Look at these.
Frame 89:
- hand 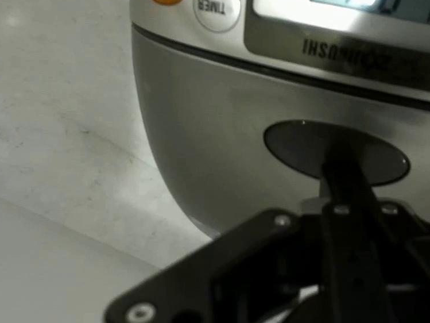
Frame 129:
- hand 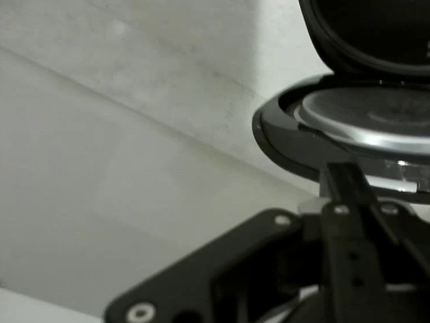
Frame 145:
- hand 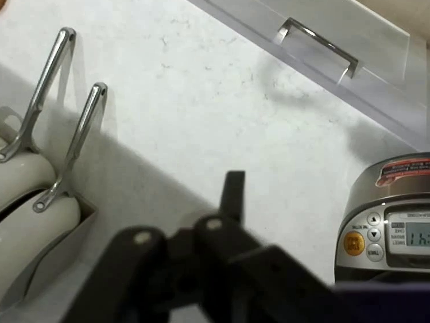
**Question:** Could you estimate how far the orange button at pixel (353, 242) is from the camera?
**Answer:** Approximately 17.4 in.

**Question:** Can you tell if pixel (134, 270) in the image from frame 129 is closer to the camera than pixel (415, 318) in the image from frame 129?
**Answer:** No.

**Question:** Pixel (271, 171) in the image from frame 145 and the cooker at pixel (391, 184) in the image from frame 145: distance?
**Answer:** About 8.9 in.

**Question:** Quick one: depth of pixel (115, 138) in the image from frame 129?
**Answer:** About 30.9 in.

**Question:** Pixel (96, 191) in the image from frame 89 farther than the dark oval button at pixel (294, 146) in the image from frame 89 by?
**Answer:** Roughly 21.6 in farther from the camera.

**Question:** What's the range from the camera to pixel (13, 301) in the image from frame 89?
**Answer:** Close to 25.0 in.

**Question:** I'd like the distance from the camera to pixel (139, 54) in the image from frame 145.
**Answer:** It's roughly 25.7 in from the lens.

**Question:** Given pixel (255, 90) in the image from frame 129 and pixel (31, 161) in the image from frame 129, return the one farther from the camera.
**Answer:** Farther: pixel (255, 90) in the image from frame 129

